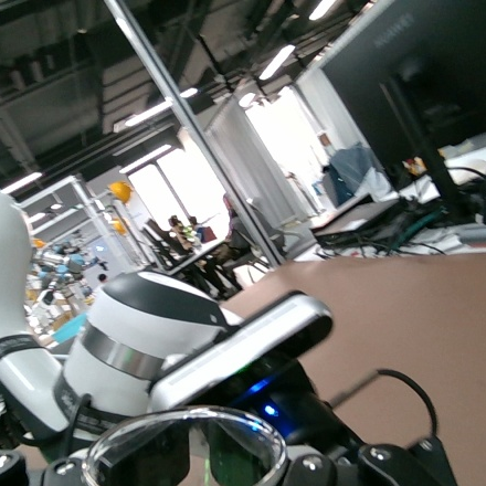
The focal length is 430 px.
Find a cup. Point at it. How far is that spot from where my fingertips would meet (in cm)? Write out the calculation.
Where the fingertips would meet: at (202, 422), depth ≈ 16.4 cm
Cup: at (197, 468), depth ≈ 14.4 cm
Forward = object depth − fingertip depth = 14.4 − 16.4 = -2.0 cm
Right of the fingertips ≈ 0.0 cm
Down from the fingertips ≈ 0.9 cm
Distance = √(forward² + right² + down²) = √((-2.0)² + 0.0² + 0.9²) = 2.2 cm
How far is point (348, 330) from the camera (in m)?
0.70
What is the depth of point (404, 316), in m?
0.63
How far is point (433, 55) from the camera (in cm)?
81.7
